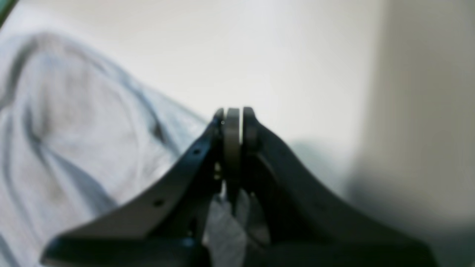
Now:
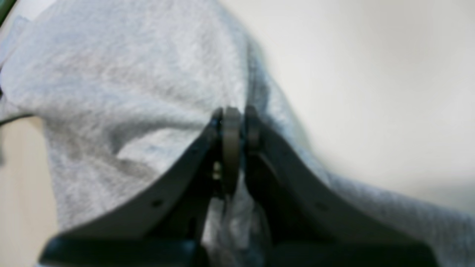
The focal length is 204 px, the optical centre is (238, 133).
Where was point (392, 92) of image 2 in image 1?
[232, 80]
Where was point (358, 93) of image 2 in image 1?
[214, 82]
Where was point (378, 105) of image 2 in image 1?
[224, 88]
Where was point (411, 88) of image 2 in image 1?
[241, 77]
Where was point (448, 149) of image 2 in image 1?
[256, 107]
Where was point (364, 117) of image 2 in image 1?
[215, 95]
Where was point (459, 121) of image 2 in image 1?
[263, 92]
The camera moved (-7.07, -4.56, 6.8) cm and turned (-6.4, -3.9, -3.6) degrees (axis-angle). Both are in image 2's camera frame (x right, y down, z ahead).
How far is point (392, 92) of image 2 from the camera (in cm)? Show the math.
Match in image 1: (232, 80)
Lens distortion: small
Corrected for the turn = (232, 80) rotated by (6.4, 3.9, 3.6) degrees = (250, 55)
Parallax in x = 250 - 392 = -142 px
Pixels from centre = 250 - 238 = 12 px
Depth = (focal length * move right - pixels from centre * move ahead) / parallax = (204 * (-7.07) - 12 * 6.8) / (-142) = (-1442.28 - 81.6) / (-142) = -1523.88 / (-142) = 10.7 cm
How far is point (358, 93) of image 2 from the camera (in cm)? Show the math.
Match in image 1: (214, 82)
Lens distortion: small
Corrected for the turn = (214, 82) rotated by (6.4, 3.9, 3.6) degrees = (231, 56)
Parallax in x = 231 - 358 = -127 px
Pixels from centre = 231 - 238 = -7 px
Depth = (focal length * move right - pixels from centre * move ahead) / parallax = (204 * (-7.07) - (-7) * 6.8) / (-127) = (-1442.28 - (-47.6)) / (-127) = -1394.68 / (-127) = 11.0 cm
